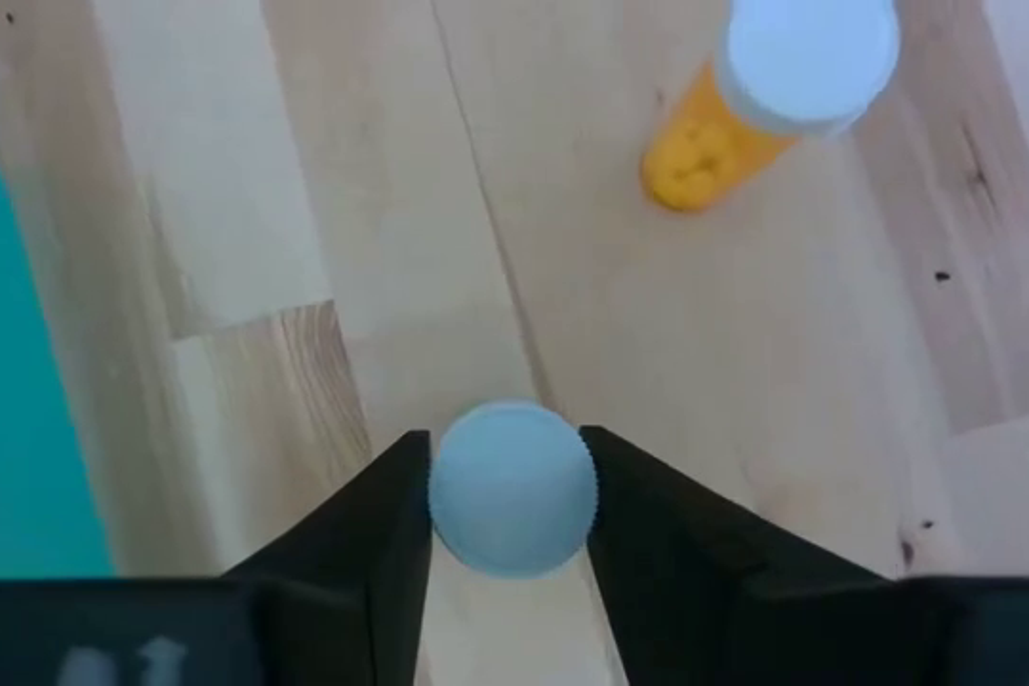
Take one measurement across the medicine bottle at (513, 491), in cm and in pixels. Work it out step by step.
True size ≈ 2.6 cm
Edges: (513, 401), (513, 576)
Apparent size = 576 - 401 = 175 px
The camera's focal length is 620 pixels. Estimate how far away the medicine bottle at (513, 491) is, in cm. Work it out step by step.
Depth = focal length * true size / apparent size = 620 * 2.6 / 175 = 9.2 cm
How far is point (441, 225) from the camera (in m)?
0.158
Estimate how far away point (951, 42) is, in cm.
15.5
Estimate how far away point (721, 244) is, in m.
0.155
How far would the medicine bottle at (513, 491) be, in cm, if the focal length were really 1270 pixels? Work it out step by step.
Depth = focal length * true size / apparent size = 1270 * 2.6 / 175 = 18.9 cm
